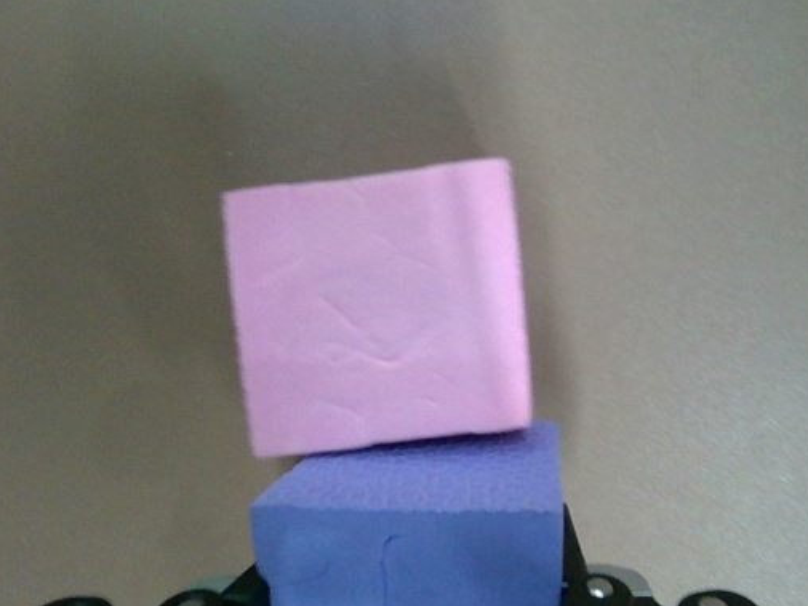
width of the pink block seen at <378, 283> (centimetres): 6.2
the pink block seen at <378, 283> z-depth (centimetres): 13.1
